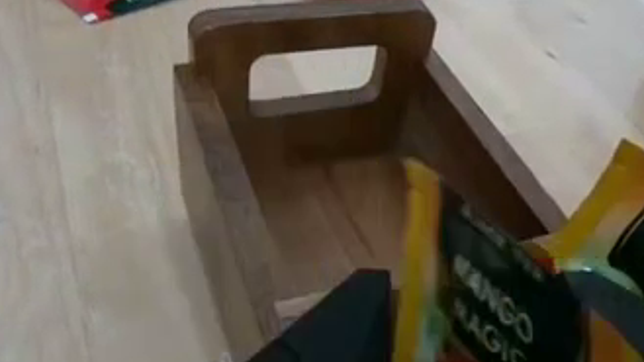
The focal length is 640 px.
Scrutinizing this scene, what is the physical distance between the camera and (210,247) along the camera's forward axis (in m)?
0.176

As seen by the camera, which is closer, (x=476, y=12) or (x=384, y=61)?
(x=384, y=61)

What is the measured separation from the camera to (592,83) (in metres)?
0.297

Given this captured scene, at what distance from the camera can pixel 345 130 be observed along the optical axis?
7.91 inches

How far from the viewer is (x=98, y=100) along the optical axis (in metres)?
0.248

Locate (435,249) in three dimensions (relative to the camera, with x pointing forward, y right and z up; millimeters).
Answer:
(97, 18, -11)

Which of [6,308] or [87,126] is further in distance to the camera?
[87,126]

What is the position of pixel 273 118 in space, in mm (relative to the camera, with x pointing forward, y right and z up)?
(189, -13, 18)

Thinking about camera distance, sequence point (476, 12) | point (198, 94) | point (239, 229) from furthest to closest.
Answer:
point (476, 12)
point (198, 94)
point (239, 229)

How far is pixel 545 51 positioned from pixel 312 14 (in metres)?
0.185

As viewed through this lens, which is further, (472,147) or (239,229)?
(472,147)

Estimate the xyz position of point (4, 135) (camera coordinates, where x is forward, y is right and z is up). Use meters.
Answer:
(0.230, -0.105, 0.015)

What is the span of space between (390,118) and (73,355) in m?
0.111

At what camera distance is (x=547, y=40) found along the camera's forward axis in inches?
12.63

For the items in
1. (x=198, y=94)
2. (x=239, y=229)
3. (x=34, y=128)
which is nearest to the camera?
(x=239, y=229)

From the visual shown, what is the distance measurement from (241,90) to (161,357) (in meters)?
0.074

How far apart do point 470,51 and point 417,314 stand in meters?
0.231

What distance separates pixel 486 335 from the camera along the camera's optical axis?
0.090 meters

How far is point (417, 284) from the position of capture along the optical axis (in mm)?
96

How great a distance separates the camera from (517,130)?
26.3 centimetres

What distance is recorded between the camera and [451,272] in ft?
0.311

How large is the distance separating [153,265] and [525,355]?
13.6 centimetres

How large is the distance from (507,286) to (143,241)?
0.140 metres
